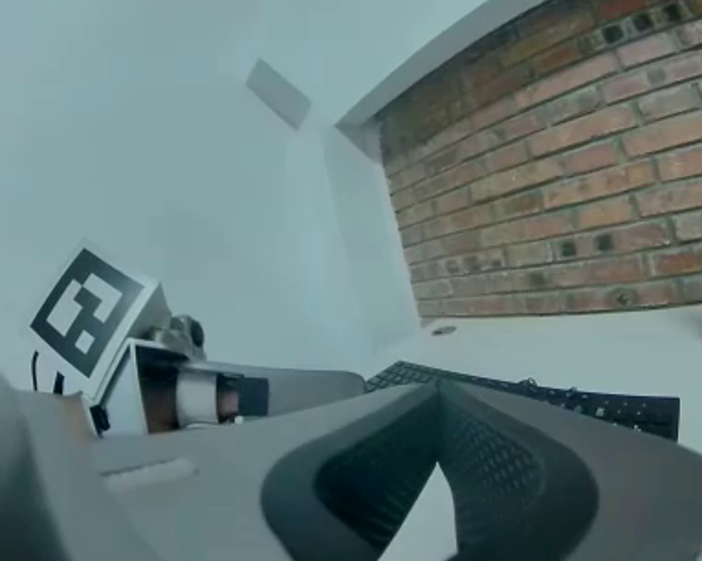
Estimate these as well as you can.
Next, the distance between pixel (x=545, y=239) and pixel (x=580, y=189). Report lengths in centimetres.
roughly 14 centimetres
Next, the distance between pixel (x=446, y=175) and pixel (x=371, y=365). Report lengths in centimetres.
roughly 58 centimetres
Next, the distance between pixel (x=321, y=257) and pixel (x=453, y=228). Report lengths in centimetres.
roughly 45 centimetres
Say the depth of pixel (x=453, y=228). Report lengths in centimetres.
roughly 77 centimetres
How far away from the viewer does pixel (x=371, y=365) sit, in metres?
roughly 0.70 metres
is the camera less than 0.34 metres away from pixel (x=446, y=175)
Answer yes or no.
no
